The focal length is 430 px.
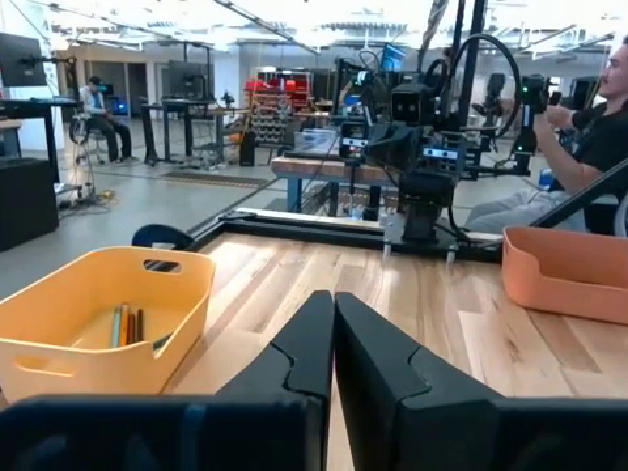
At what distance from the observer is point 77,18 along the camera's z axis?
15.253 ft

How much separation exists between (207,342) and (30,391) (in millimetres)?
171

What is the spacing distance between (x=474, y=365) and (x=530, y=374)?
0.175ft

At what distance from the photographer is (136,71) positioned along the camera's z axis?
16.297 feet

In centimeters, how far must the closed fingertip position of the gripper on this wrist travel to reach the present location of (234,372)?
31.9

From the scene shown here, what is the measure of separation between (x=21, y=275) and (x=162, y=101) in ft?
9.82

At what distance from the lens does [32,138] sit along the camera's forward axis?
12.260ft

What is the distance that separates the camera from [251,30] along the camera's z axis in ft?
15.08

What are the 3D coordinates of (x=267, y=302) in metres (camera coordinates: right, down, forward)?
(-0.060, 0.086, 0.541)

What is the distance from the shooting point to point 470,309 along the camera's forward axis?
55.2cm

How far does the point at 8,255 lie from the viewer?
2.76 metres

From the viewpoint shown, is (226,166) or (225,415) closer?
(225,415)

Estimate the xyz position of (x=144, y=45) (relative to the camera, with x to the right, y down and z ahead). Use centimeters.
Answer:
(-195.2, -218.9, 480.5)

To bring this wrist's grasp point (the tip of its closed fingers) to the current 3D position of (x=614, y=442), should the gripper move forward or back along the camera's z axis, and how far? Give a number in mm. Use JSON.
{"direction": "back", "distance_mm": 73}

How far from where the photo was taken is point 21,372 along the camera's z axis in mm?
297

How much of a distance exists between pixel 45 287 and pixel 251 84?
15.484 ft

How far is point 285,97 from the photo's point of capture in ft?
15.48

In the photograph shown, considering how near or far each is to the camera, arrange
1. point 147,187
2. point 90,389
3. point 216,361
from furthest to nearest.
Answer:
point 147,187
point 216,361
point 90,389

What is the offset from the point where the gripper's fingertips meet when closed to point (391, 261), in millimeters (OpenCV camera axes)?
(121, 22, 596)

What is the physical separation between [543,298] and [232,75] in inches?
192.75

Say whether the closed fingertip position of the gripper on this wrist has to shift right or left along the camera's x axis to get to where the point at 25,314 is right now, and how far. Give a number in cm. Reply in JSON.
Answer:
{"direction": "left", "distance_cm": 26.2}

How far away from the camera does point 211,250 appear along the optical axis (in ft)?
2.33

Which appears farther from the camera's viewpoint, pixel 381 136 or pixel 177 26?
pixel 177 26

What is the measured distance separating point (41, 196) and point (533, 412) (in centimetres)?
369.6

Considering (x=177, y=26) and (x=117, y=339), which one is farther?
(x=177, y=26)

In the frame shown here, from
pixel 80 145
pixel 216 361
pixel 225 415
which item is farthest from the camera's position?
pixel 80 145

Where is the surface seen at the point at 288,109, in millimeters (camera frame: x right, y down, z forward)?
(-292, -1419, 4775)
